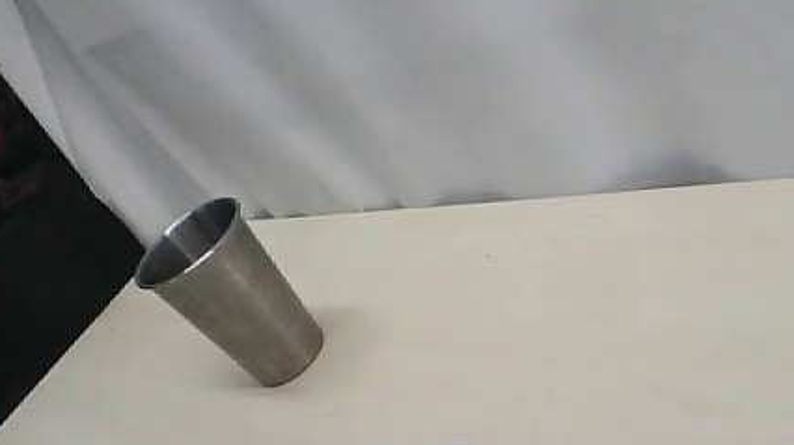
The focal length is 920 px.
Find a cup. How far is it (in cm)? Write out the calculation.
Location: (209, 267)
Edges: (168, 228), (319, 348)
Apparent size = sqrt((319 - 168)^2 + (348 - 228)^2) = 193 px
True size ≈ 14.1 cm
Distance = focal length * true size / apparent size = 920 * 14.1 / 193 = 67.2 cm
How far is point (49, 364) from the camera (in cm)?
96.1
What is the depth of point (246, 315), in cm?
63.9
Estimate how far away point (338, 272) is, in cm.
74.7
